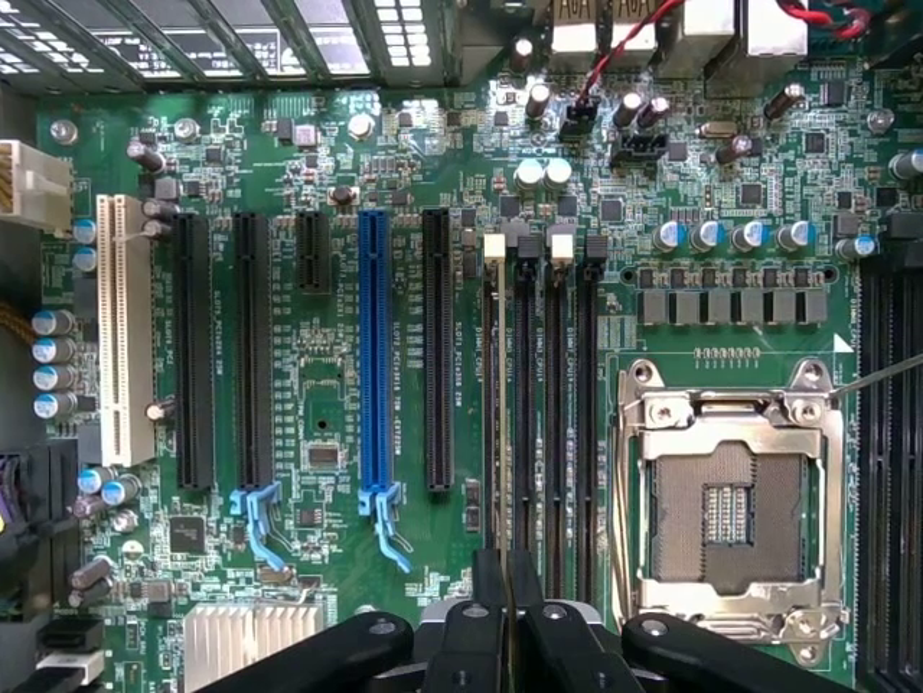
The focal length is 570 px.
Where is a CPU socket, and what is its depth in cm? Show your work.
Location: (729, 545)
Endpoints: (613, 514), (842, 512)
Size in pixels = √((842 − 613)² + (514 − 512)²) = 229 px
True size ≈ 7.8 cm
Depth = focal length × true size ÷ size in pixels = 570 × 7.8 ÷ 229 = 19.4 cm
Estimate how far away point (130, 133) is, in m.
0.190
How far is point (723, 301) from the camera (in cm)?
18.3
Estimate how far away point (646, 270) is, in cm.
18.8
